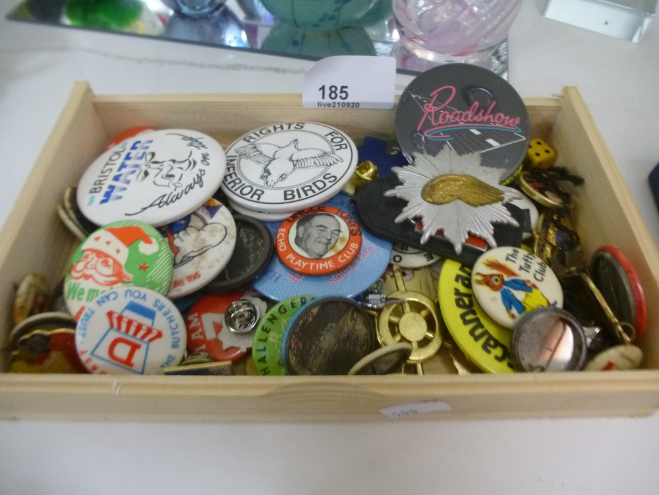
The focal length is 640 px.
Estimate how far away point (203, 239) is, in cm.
23.5
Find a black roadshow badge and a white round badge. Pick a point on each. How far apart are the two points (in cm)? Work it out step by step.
Black roadshow badge: at (464, 116), depth ~ 25.6 cm
White round badge: at (152, 177), depth ~ 24.4 cm
Offset in the image plane ~ 12.4 cm
Depth offset = 25.6 - 24.4 = 1.2 cm
Straight-line distance = sqrt(offset in the image plane**2 + depth offset**2) = sqrt(12.4**2 + 1.2**2) = 12.5 cm
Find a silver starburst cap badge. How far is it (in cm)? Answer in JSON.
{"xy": [454, 196], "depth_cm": 23.9}
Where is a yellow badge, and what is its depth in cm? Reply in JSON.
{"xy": [472, 321], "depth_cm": 22.1}
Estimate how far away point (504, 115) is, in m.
0.254
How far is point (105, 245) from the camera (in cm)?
22.5
